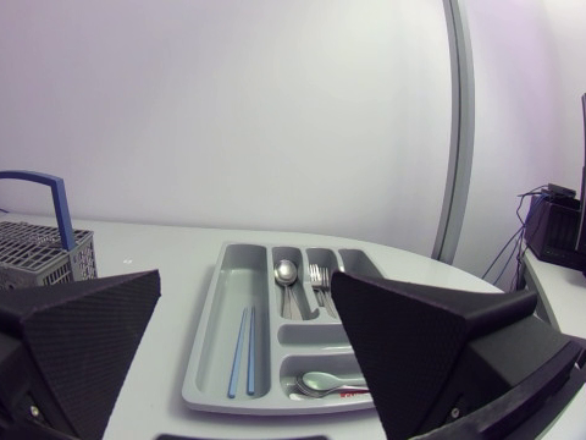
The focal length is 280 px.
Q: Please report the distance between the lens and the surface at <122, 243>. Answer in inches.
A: approx. 22.8 in
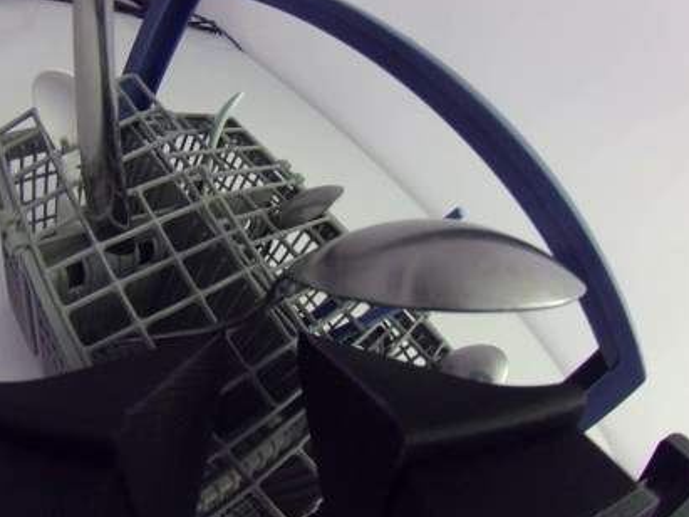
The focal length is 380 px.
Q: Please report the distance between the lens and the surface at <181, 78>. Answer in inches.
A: approx. 19.0 in
